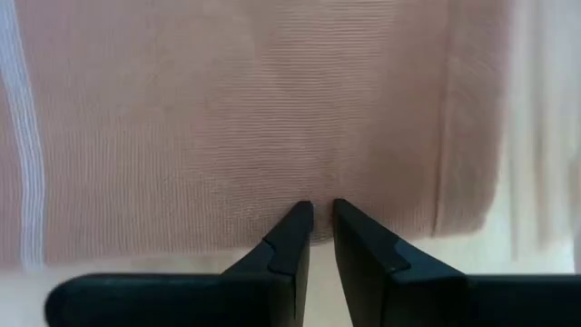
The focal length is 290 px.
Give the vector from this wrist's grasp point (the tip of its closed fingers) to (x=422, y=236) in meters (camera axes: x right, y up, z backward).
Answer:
(0.041, -0.009, -0.005)

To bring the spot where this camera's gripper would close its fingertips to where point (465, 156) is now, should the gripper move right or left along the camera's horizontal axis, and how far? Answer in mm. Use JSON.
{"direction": "right", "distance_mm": 55}

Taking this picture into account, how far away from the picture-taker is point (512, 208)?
11.3 cm

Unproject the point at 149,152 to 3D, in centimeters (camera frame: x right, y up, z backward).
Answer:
(-4.5, 0.4, -9.2)

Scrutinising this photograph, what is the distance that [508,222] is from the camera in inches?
4.50

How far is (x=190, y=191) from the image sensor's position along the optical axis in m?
0.10

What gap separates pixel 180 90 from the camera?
0.09m

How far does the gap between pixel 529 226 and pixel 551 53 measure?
6.6 cm

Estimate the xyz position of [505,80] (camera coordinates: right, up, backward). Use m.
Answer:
(0.075, 0.030, -0.102)

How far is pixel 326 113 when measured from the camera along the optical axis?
3.87 inches

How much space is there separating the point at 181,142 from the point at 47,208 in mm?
47

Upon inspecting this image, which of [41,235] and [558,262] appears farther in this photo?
[558,262]

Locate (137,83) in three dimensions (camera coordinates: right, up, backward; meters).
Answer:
(-0.047, 0.025, -0.087)

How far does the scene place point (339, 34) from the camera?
93mm

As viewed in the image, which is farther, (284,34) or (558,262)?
(558,262)

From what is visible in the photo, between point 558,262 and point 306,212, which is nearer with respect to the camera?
point 306,212

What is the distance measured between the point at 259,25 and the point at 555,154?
119mm

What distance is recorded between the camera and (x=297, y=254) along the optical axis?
67mm

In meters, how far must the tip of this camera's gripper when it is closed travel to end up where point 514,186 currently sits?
0.07

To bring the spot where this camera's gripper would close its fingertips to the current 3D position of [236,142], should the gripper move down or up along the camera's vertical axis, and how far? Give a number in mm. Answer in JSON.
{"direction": "up", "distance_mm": 27}

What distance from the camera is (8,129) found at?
3.32 inches

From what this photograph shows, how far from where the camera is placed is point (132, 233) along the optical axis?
0.318ft

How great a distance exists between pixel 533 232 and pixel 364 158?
0.260ft

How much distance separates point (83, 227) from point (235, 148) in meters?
0.06
